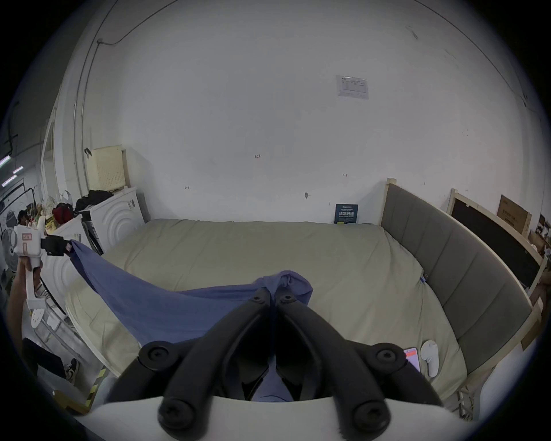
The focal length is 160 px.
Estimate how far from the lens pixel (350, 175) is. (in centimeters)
103.8 cm
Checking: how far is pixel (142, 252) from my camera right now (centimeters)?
80.1 cm
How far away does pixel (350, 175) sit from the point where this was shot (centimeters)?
103.8 cm
